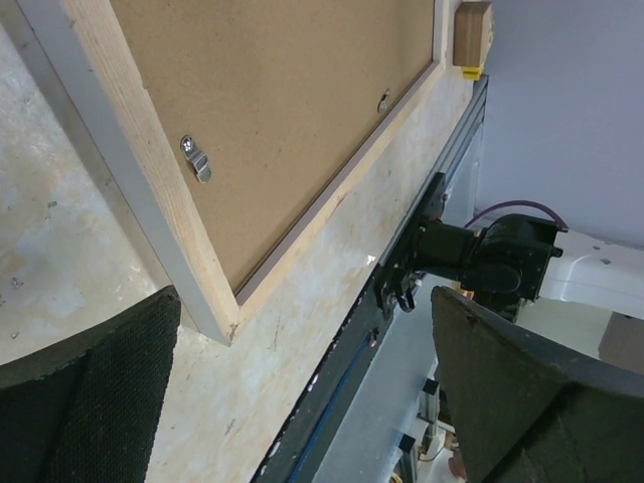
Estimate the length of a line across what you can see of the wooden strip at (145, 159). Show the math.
True size ~ 2.3 cm
Edge pixels: (114, 177), (170, 146)
Size in the image = sqrt((170 - 114)**2 + (177 - 146)**2) = 64 px
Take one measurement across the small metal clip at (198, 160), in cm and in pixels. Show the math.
True size ~ 2.3 cm
Edge pixels: (184, 136), (209, 179)
Size in the image = sqrt((209 - 184)**2 + (179 - 136)**2) = 50 px
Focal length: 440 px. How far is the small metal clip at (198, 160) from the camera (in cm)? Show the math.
Distance from the camera = focal length * true size / size in the image = 440 * 2.3 / 50 = 20.2 cm
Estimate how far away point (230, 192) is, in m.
0.21
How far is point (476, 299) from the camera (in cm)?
48.0
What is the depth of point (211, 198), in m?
0.20
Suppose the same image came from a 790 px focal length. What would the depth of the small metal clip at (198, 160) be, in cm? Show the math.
Distance from the camera = focal length * true size / size in the image = 790 * 2.3 / 50 = 36.3 cm
